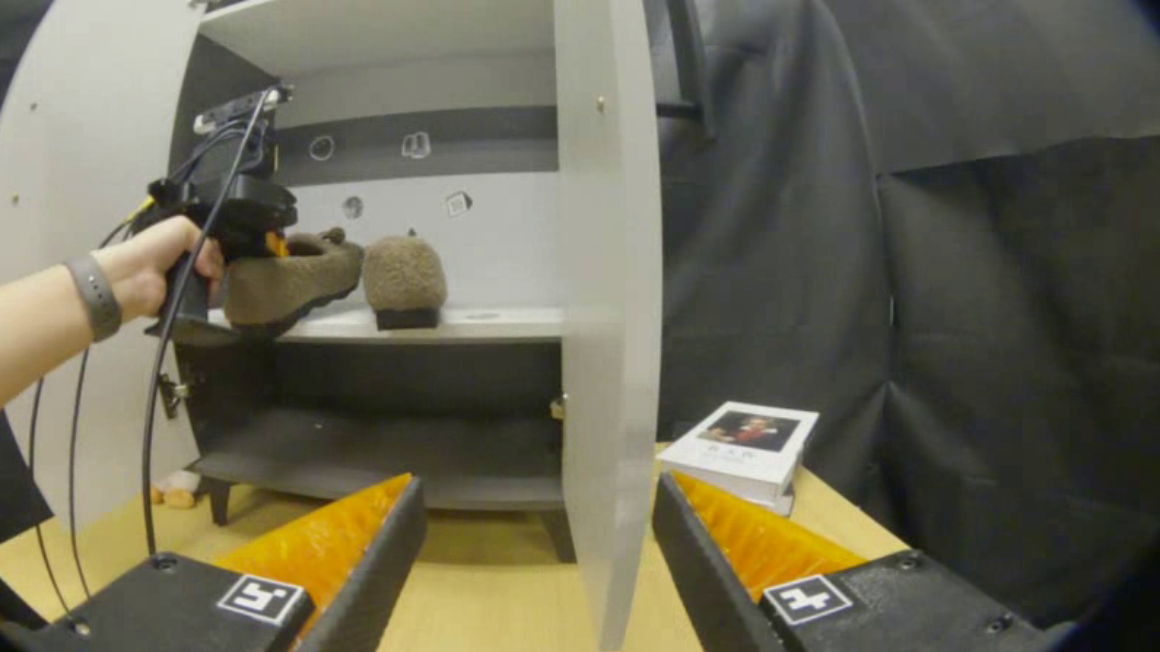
- the placed shoe near (404, 280) width, estimated: 6.8 centimeters
- the placed shoe near (404, 280) depth (from camera): 35.8 centimeters
